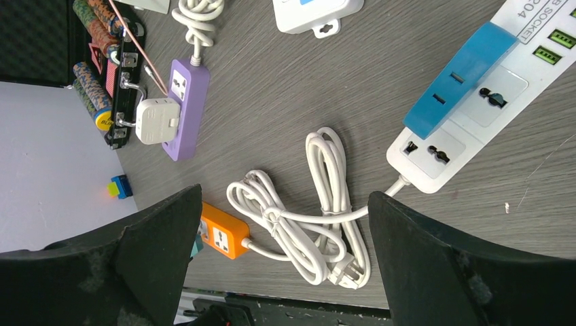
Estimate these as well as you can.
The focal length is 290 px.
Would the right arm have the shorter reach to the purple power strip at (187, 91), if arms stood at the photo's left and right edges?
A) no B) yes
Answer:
A
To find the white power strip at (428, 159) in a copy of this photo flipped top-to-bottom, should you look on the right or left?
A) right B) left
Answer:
A
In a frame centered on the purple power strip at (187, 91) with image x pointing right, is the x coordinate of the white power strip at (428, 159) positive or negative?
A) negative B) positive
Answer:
B
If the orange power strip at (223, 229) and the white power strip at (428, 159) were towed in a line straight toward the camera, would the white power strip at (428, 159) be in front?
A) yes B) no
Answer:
A
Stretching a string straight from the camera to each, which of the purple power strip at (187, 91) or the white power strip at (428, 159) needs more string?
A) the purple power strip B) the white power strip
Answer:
A
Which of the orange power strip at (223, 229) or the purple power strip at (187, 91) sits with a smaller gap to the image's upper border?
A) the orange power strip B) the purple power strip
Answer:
B
